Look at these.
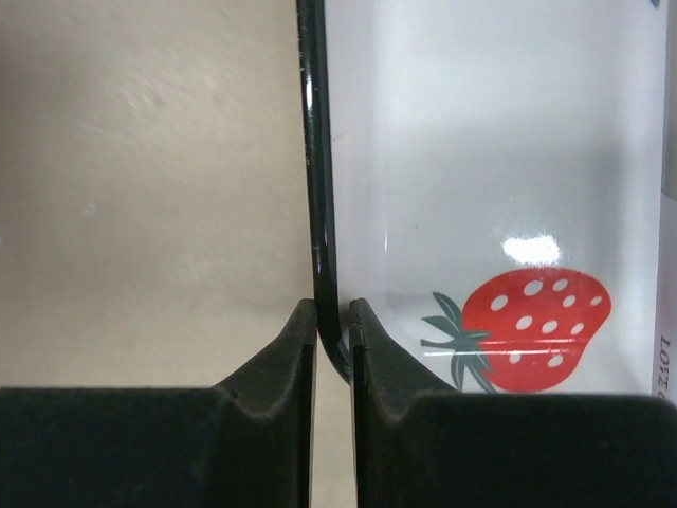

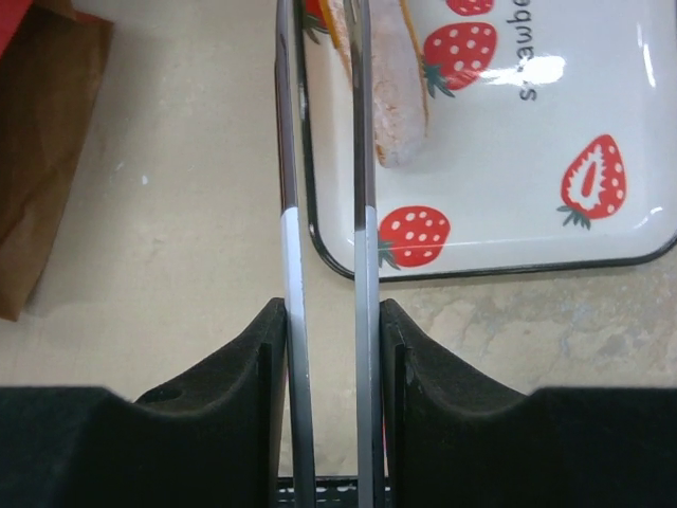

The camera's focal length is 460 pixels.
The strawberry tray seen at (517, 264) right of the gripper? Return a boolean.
True
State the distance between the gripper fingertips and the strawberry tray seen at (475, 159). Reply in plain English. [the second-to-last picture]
I estimate 6.4cm.
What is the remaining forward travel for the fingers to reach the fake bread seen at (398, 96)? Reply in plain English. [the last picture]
Something like 18.2cm.
